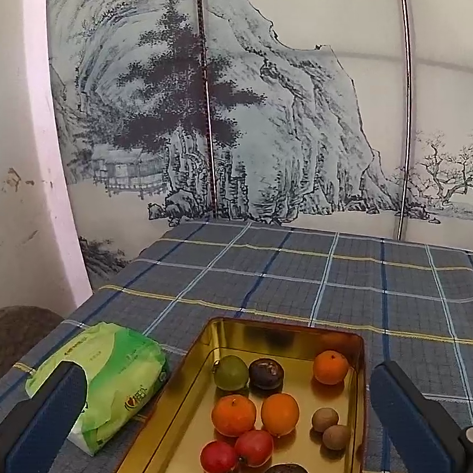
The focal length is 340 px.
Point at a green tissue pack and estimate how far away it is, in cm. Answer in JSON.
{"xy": [125, 364], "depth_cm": 32.2}
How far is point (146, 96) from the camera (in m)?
0.786
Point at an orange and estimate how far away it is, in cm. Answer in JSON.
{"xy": [280, 411], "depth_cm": 28.1}
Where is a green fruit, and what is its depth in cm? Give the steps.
Pixel: (231, 372)
Edge pixels: (213, 372), (248, 372)
Size in pixels = 248 - 213 = 35 px
Physical size ≈ 3.6 cm
Depth = focal length · physical size / size in pixels = 340 · 3.6 / 35 = 35.0 cm
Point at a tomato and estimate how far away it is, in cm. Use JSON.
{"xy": [252, 446], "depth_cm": 25.1}
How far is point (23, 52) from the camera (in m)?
0.749
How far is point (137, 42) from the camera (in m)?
0.716
